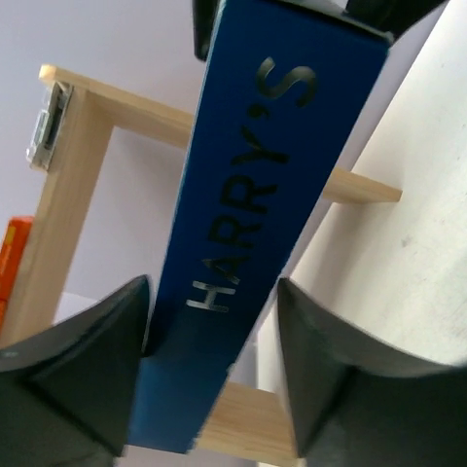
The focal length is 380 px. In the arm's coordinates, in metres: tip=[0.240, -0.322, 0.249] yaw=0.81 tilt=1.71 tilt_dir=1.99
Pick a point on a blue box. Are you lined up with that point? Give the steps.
Blue box: pixel (293, 70)
Where the gripper would land if it went straight down: right of the image
Gap right in the image ≈ 0.080 m (measured parallel to the ground, though from here the point appears left of the landing spot)
Gap up in the image ≈ -0.037 m
Image right, in the arm's axes = (cos(yaw), sin(yaw)) = (cos(0.81), sin(0.81)) = (0.689, 0.724)
Image up, in the arm's axes = (-sin(yaw), cos(yaw)) = (-0.724, 0.689)
Move = gap right * image right + gap up * image up = 0.080 * (0.689, 0.724) + (-0.037) * (-0.724, 0.689) = (0.082, 0.032) m
Target = tip + move = (0.240, -0.322) + (0.082, 0.032) = (0.322, -0.290) m
Length of the move = sqrt(0.082^2 + 0.032^2) = 0.088 m
Lined up (within 0.02 m)? 0.088 >= 0.02, so no
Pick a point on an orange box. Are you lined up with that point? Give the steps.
Orange box: pixel (17, 235)
Where the gripper would land if it went straight down: right of the image
Gap right in the image ≈ -0.193 m
Gap up in the image ≈ 0.264 m
Image right, in the arm's axes = (cos(yaw), sin(yaw)) = (cos(0.81), sin(0.81)) = (0.689, 0.724)
Image up, in the arm's axes = (-sin(yaw), cos(yaw)) = (-0.724, 0.689)
Move = gap right * image right + gap up * image up = -0.193 * (0.689, 0.724) + 0.264 * (-0.724, 0.689) = (-0.324, 0.042) m
Target = tip + move = (0.240, -0.322) + (-0.324, 0.042) = (-0.084, -0.280) m
Length of the move = sqrt((-0.324)^2 + 0.042^2) = 0.327 m
Lined up (within 0.02 m)? 0.327 >= 0.02, so no
